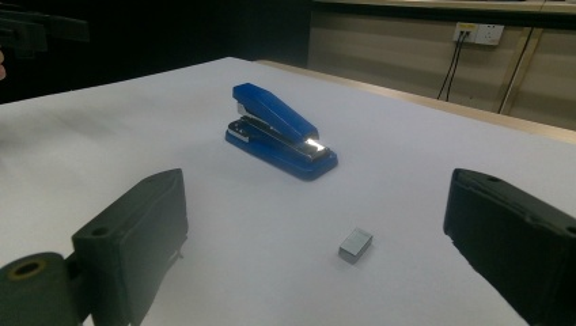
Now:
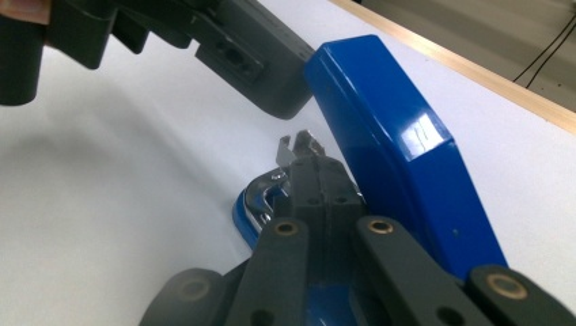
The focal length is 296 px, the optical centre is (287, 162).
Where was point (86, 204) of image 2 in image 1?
[165, 145]
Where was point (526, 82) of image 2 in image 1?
[445, 97]
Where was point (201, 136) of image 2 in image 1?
[206, 123]
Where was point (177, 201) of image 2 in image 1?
[201, 140]
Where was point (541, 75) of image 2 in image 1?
[454, 92]
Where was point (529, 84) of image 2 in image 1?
[447, 98]
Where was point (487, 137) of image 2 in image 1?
[344, 105]
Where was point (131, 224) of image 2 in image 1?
[185, 147]
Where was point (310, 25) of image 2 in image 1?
[255, 78]
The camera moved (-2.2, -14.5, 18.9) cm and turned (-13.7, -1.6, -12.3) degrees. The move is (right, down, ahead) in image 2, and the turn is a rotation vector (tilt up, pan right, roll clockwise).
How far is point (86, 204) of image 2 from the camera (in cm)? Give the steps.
Same point in image 1: (165, 145)
Lens distortion: small
With the camera's turn undone = (165, 145) rotated by (13.7, 1.6, 12.3) degrees = (183, 46)
Shift in y = 46 - 204 = -158 px
Pixels from centre = 46 - 162 = -116 px
Depth = (focal length * move down - pixels from centre * move ahead) / shift = (296 * (-14.5) - (-116) * 18.9) / (-158) = (-4292 - (-2192.4)) / (-158) = -2099.6 / (-158) = 13.3 cm
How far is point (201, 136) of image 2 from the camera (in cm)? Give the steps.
Same point in image 1: (206, 123)
Lens distortion: small
With the camera's turn undone = (206, 123) rotated by (13.7, 1.6, 12.3) degrees = (228, 31)
Shift in y = 31 - 136 = -105 px
Pixels from centre = 31 - 162 = -131 px
Depth = (focal length * move down - pixels from centre * move ahead) / shift = (296 * (-14.5) - (-131) * 18.9) / (-105) = (-4292 - (-2475.9)) / (-105) = -1816.1 / (-105) = 17.3 cm
